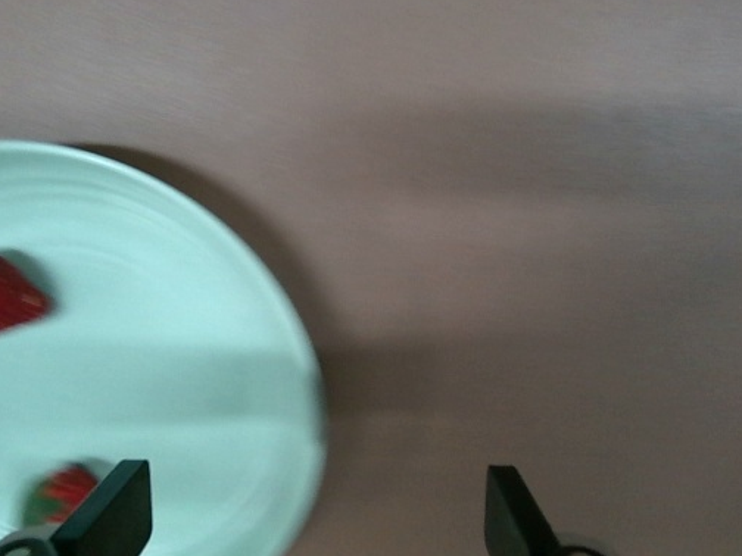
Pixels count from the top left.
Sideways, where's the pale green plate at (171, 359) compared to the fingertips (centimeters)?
Left by 6.2 cm

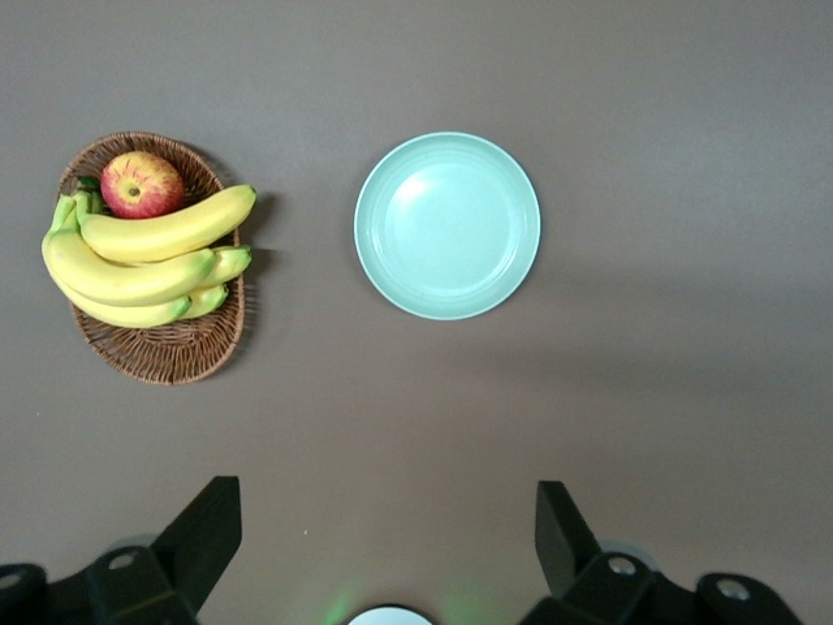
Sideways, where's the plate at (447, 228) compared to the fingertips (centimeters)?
Right by 3.9 cm

